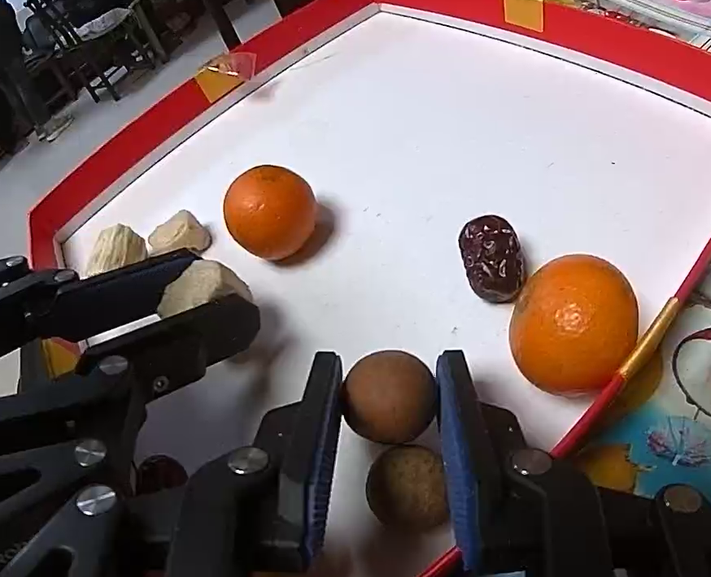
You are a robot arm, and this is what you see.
- depth at the dark red date at [490, 258]: 0.138 m
- point [132, 303]/the red-rimmed white tray at [577, 21] closer to camera: Point [132, 303]
- further back: point [84, 141] or point [153, 332]: Point [84, 141]
- closer to camera (point [540, 341] vs point [509, 359]): Point [540, 341]
